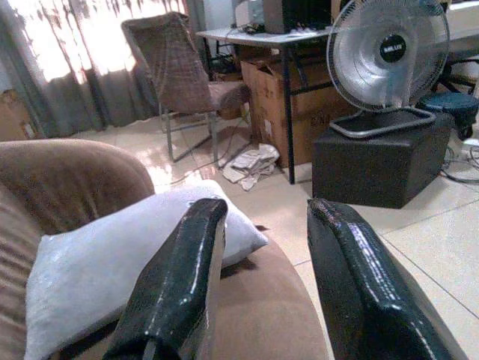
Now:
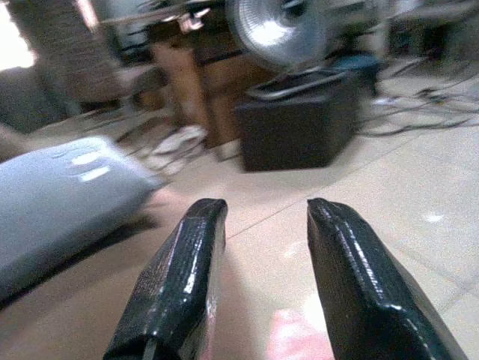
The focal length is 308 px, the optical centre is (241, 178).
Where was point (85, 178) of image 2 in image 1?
hidden
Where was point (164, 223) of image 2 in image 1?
[261, 265]
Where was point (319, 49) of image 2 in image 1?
[410, 93]
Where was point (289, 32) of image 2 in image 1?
[381, 77]
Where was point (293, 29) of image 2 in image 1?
[386, 74]
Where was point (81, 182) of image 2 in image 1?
hidden
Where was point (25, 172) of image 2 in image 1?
[164, 213]
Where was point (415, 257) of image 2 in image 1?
out of view
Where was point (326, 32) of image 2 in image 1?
[420, 77]
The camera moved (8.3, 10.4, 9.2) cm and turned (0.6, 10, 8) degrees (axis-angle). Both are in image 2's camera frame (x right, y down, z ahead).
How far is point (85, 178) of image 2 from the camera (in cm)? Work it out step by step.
Same point in image 1: hidden, so can't triangulate
Estimated depth ~ 43.1 cm
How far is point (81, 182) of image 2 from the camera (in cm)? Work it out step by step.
Same point in image 1: hidden, so can't triangulate
Estimated depth ~ 42.6 cm
